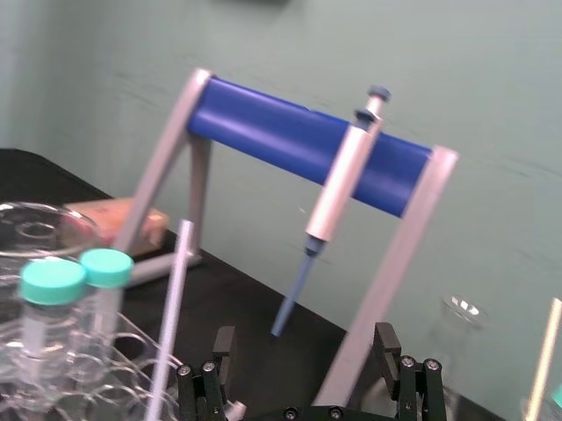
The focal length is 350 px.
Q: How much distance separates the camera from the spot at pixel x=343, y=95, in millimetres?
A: ~708 mm
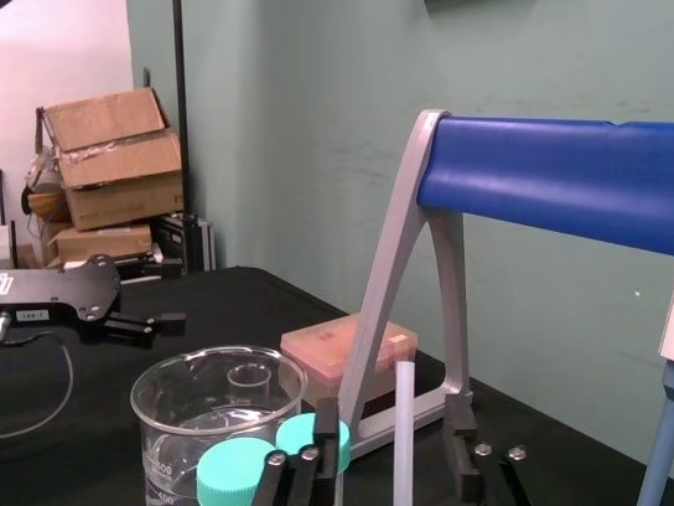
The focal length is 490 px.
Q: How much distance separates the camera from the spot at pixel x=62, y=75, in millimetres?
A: ~2322 mm
